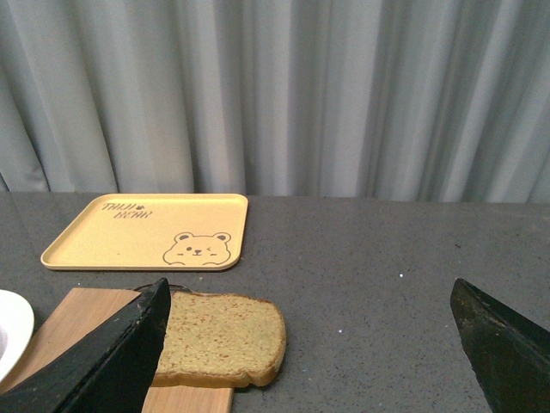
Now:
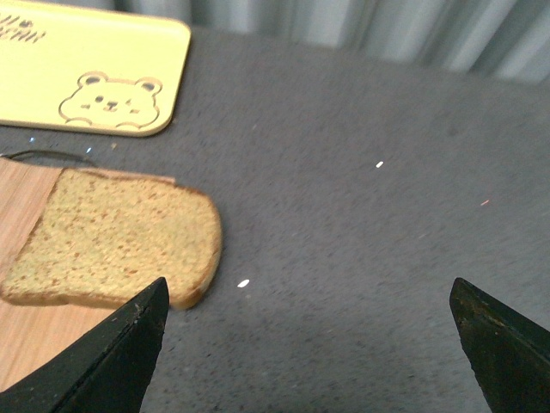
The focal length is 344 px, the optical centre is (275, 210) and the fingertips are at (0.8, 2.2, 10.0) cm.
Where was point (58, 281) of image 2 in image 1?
[175, 364]
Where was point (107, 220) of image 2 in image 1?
[205, 323]
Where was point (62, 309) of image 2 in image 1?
[175, 388]
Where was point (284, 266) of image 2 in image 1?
[335, 355]
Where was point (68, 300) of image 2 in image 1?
[182, 378]
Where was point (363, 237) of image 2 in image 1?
[396, 330]
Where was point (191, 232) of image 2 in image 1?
[264, 328]
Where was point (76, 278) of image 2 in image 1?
[187, 362]
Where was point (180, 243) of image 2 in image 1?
[257, 335]
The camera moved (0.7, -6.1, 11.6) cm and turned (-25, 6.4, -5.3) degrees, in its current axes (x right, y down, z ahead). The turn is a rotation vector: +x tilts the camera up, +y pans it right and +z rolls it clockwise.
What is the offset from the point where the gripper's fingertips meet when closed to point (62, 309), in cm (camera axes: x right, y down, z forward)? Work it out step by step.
Match in image 1: (175, 388)
Lens distortion: small
With the camera's turn undone = (175, 388) rotated by (25, -6.4, 5.3) degrees = (136, 217)
Disparity in y = 217 - 309 = -92 px
Pixels from centre = 217 - 210 = 7 px
Depth = (focal length * move down - pixels from centre * move ahead) / disparity = (344 * (-6.1) - 7 * 11.6) / (-92) = (-2098.4 - 81.2) / (-92) = -2179.6 / (-92) = 23.7 cm
Right of the camera ≈ -14.9 cm
Down from the camera ≈ 6.9 cm
Offset = (right, down, depth) - fingertips = (-14.9, 6.9, 23.7) - (0.8, 2.2, 10.0) = (-15.7, 4.7, 13.7) cm
Would closing now pinch that exact spot? no
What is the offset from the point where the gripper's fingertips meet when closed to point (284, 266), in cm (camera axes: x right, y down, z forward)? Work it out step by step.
Match in image 1: (335, 355)
Lens distortion: small
With the camera's turn undone = (335, 355) rotated by (25, -6.4, 5.3) degrees = (287, 199)
Disparity in y = 199 - 266 = -67 px
Pixels from centre = 199 - 210 = -11 px
Depth = (focal length * move down - pixels from centre * move ahead) / disparity = (344 * (-6.1) - (-11) * 11.6) / (-67) = (-2098.4 - (-127.6)) / (-67) = -1970.8 / (-67) = 29.4 cm
Right of the camera = (x - centre x) * depth / focal length = (284 - 275) * 29.4 / 344 = 0.8 cm
Down from the camera = (y - centre y) * depth / focal length = (266 - 210) * 29.4 / 344 = 4.8 cm
Offset = (right, down, depth) - fingertips = (0.8, 4.8, 29.4) - (0.8, 2.2, 10.0) = (0.0, 2.6, 19.4) cm
Would closing now pinch that exact spot? no
